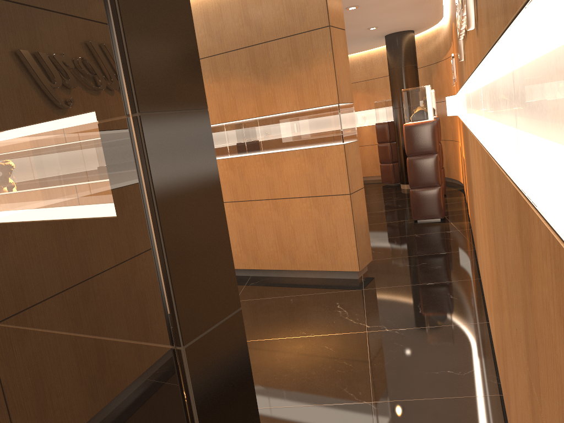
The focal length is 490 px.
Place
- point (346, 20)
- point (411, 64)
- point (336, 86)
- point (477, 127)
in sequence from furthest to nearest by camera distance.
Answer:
point (411, 64) > point (346, 20) > point (336, 86) > point (477, 127)

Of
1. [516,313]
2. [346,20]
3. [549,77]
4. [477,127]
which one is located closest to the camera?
[549,77]

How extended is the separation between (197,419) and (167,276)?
0.59 meters

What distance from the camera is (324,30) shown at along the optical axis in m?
4.77

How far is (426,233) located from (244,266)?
8.51 ft

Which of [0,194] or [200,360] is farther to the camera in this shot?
[200,360]

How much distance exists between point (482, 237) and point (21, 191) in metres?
3.01

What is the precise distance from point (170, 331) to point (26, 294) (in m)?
0.67

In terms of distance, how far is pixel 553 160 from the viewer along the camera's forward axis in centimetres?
80

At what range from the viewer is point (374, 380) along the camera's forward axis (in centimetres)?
319

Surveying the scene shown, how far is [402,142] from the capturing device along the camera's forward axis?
34.7 ft

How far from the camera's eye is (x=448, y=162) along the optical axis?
10706 millimetres

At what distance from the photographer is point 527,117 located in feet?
3.36

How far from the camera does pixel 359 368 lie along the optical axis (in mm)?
3362

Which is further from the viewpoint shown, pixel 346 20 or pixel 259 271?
pixel 346 20

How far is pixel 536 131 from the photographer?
3.06 ft

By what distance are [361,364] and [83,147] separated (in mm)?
2589

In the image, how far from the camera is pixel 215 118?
5.62 metres

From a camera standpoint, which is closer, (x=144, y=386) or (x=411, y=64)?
(x=144, y=386)

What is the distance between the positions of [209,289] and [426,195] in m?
5.88

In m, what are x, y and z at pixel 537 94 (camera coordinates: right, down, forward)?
(0.47, -0.21, 0.89)

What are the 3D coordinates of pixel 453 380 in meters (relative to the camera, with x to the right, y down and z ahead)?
(1.07, 1.06, 3.05)

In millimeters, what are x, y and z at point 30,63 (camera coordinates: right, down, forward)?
(-676, -397, 1310)
